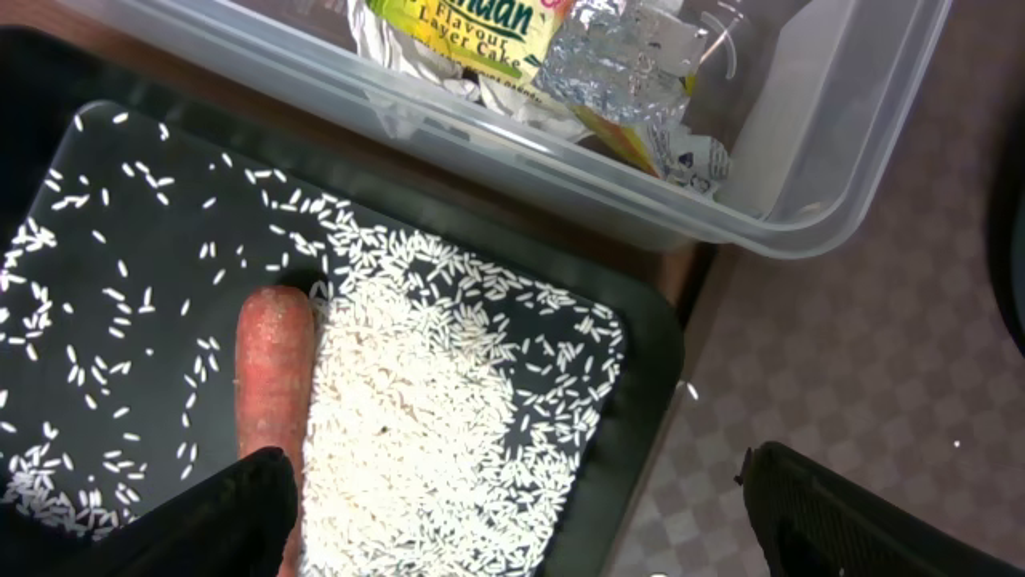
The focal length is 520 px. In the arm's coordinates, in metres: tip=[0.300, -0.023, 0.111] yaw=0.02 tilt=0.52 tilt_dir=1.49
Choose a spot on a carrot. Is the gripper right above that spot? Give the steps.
Carrot: pixel (276, 345)
Where the gripper would land: (497, 389)
Offset right in the picture ≈ -0.080 m
Offset up in the picture ≈ 0.019 m
Picture right, in the arm's axes = (cos(yaw), sin(yaw)) = (cos(0.02), sin(0.02)) = (1.000, 0.020)
Picture up, in the arm's axes = (-sin(yaw), cos(yaw)) = (-0.020, 1.000)
Move = offset right × picture right + offset up × picture up = -0.080 × (1.000, 0.020) + 0.019 × (-0.020, 1.000) = (-0.080, 0.017) m
New position = tip + move = (0.300, -0.023) + (-0.080, 0.017) = (0.220, -0.006) m
Length of the move = √((-0.080)² + 0.017²) = 0.082 m
Lined up (within 0.02 m)? 0.082 ≥ 0.02, so no
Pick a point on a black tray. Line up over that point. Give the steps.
Black tray: pixel (55, 77)
Where the gripper would land: (497, 389)
Offset right in the picture ≈ -0.177 m
Offset up in the picture ≈ 0.123 m
Picture right, in the arm's axes = (cos(yaw), sin(yaw)) = (cos(0.02), sin(0.02)) = (1.000, 0.020)
Picture up, in the arm's axes = (-sin(yaw), cos(yaw)) = (-0.020, 1.000)
Move = offset right × picture right + offset up × picture up = -0.177 × (1.000, 0.020) + 0.123 × (-0.020, 1.000) = (-0.179, 0.119) m
New position = tip + move = (0.300, -0.023) + (-0.179, 0.119) = (0.121, 0.096) m
Length of the move = √((-0.179)² + 0.119²) = 0.215 m
Lined up already (within 0.02 m)? 0.215 ≥ 0.02, so no
